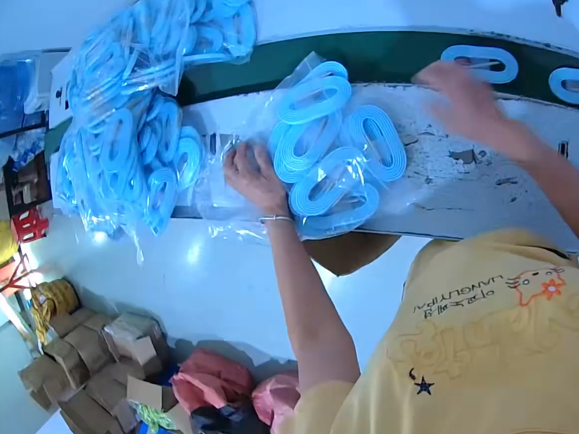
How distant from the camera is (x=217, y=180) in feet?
1.935

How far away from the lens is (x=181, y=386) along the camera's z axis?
1.766 meters

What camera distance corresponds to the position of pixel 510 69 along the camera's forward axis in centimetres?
33.5

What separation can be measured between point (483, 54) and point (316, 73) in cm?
25.6

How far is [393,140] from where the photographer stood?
0.425m

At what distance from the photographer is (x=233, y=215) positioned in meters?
0.549

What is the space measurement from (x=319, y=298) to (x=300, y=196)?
0.158 metres

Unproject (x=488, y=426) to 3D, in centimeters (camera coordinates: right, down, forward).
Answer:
(11.6, 12.7, 12.4)

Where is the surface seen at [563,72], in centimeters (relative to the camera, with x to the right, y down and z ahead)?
(40.5, -25.5, 29.7)

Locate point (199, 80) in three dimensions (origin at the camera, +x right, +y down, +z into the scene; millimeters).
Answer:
(-201, -293, 593)

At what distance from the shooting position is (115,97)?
498 millimetres

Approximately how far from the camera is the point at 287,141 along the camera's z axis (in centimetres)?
47.2

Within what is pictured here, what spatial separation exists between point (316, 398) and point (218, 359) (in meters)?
1.971

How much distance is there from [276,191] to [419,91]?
0.272m

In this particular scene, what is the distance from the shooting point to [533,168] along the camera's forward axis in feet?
0.886

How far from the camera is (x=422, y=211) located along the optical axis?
440 mm
